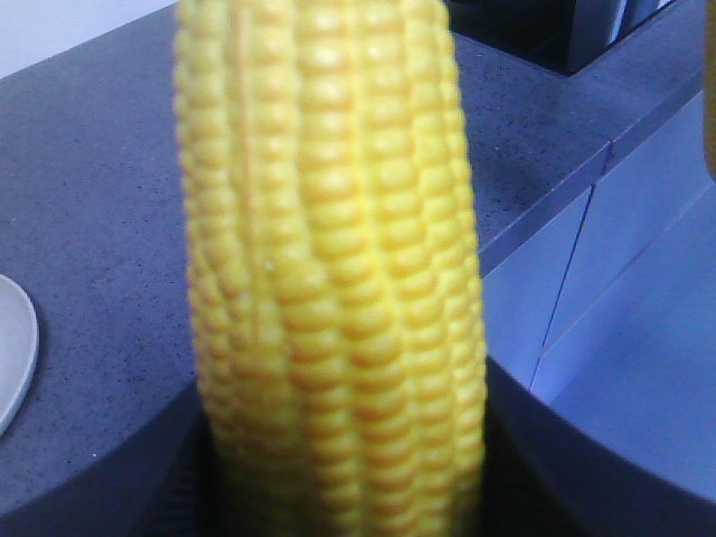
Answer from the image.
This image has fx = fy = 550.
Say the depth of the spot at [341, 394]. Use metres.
0.080 m
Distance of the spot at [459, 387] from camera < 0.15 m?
yep
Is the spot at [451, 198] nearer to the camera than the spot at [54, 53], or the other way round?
the spot at [451, 198]
